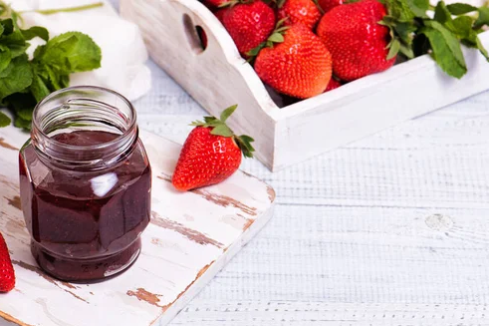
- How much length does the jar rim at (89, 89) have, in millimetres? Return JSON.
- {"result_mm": 52}
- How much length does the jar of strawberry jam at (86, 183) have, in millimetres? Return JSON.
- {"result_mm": 100}
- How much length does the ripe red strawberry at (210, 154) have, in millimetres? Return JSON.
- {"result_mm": 58}
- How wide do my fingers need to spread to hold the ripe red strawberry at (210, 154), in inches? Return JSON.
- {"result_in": 1.3}
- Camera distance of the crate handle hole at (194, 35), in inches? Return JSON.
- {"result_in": 33.9}
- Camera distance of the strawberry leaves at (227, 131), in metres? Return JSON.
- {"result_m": 0.772}
